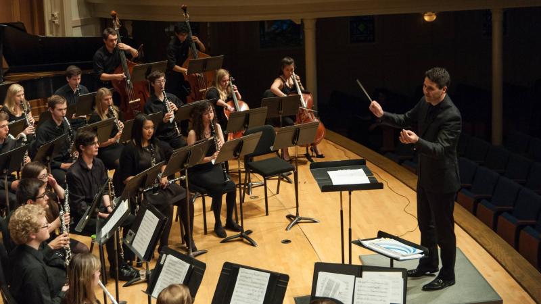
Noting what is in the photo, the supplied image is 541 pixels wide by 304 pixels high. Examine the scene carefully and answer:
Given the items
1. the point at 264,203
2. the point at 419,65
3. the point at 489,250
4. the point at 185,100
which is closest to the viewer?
the point at 489,250

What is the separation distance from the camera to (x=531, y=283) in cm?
557

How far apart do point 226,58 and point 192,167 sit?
8.55 meters

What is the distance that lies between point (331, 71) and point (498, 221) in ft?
28.0

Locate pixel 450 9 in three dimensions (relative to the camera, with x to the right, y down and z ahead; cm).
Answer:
(294, -232, 1118)

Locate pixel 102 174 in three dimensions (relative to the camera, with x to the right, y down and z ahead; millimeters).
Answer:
(-1495, 202, 6102)

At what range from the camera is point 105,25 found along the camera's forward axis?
1253 centimetres

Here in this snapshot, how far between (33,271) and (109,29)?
16.2 ft

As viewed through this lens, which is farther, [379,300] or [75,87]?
[75,87]

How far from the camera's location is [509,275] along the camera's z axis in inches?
227

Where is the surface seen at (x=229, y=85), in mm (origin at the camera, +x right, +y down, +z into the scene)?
(-491, -799, 8227)

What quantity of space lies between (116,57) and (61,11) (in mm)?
3214

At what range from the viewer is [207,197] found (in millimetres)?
7898

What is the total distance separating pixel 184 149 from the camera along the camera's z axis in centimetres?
578

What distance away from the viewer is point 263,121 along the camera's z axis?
24.7ft

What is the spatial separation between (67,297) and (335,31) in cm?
1255

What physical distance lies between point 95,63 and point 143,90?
69cm

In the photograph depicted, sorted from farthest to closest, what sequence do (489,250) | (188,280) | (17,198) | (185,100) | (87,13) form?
(87,13) → (185,100) → (489,250) → (17,198) → (188,280)

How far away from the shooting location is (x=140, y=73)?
8.26 meters

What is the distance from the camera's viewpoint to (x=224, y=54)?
15.1m

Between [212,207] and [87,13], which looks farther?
[87,13]

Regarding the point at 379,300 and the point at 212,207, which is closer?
the point at 379,300

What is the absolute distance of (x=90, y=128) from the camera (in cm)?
648
